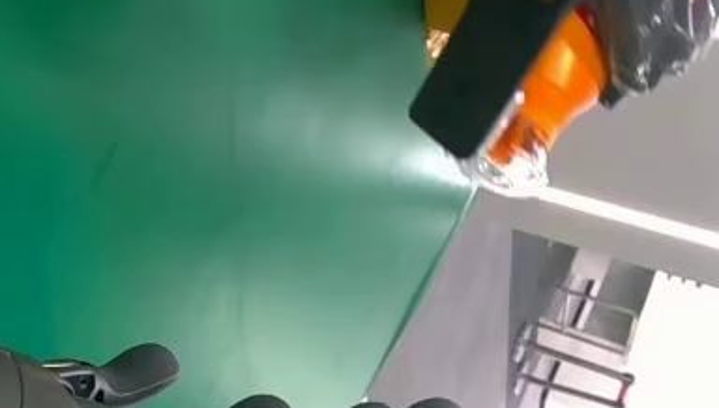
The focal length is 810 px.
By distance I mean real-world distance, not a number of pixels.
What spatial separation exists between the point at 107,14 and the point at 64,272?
0.13 meters

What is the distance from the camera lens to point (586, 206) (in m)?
1.53

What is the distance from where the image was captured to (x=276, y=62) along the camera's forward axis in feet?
1.78

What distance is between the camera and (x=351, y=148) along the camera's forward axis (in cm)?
69.8

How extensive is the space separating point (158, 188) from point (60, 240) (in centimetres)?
7.8

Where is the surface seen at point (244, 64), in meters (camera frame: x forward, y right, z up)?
(0.509, -0.074, 0.087)

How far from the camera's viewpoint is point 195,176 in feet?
1.61

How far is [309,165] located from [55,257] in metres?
0.27

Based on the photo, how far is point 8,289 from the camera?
0.37m

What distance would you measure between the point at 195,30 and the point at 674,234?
4.053 ft

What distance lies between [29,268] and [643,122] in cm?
119.3

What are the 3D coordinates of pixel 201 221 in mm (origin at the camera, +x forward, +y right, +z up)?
(512, -102, -12)

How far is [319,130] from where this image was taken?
0.63 metres

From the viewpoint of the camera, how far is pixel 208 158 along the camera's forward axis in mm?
502

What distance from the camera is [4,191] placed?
35.5 centimetres

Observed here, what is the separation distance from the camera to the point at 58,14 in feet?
1.18

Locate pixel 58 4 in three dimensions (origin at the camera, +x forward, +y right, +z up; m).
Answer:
(0.358, -0.136, 0.090)
